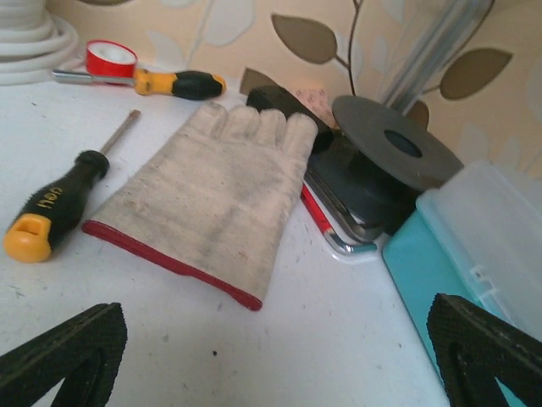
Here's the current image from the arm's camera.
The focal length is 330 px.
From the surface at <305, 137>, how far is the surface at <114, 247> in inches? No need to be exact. 9 inches
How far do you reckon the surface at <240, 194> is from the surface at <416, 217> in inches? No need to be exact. 6 inches
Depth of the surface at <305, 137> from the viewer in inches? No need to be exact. 14 inches
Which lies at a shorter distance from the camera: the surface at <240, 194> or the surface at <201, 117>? the surface at <240, 194>
